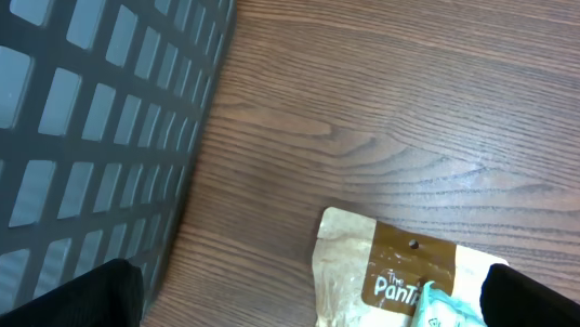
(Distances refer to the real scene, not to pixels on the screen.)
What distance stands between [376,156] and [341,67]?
0.084 meters

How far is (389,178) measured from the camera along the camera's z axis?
296 millimetres

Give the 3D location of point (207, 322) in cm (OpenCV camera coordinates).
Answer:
(-7.4, 14.2, 32.0)

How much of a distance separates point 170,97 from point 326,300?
18.7 cm

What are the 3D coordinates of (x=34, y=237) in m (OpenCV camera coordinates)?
(-0.101, 0.029, 0.143)

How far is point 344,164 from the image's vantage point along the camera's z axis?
30.3cm

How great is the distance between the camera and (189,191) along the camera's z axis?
328 millimetres

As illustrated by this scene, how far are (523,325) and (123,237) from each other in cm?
20.6

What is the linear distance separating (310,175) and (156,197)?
126 millimetres

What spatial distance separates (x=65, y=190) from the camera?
0.503 ft

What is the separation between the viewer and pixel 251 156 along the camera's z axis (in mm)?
318

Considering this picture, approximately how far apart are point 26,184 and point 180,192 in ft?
0.533

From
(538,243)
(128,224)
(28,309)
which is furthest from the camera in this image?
(538,243)

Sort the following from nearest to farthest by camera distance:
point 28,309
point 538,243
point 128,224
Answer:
1. point 28,309
2. point 128,224
3. point 538,243

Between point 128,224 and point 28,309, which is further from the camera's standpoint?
point 128,224

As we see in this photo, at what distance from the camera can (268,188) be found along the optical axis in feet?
1.031

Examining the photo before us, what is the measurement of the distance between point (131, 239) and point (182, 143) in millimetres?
77

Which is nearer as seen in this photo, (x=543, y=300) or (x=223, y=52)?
(x=543, y=300)

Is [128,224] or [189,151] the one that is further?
[189,151]

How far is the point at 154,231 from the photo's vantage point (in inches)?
10.18

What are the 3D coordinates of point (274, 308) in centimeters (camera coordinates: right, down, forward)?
(-1.3, 12.6, 30.9)

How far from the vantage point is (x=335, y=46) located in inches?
12.17

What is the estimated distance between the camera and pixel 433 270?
0.268m
